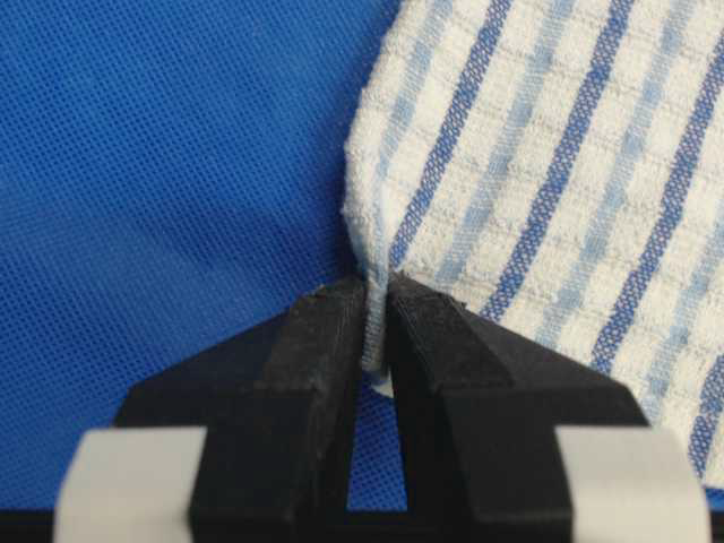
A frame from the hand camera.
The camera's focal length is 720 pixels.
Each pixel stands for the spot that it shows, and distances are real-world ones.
* **the point at (253,191)–the point at (502,206) distance:** 2.4 inches
* **lens-to-point at (24,247) distance:** 6.3 inches
* **the point at (352,197) ↔ the blue towel at (543,192) distance:** 1.9 inches
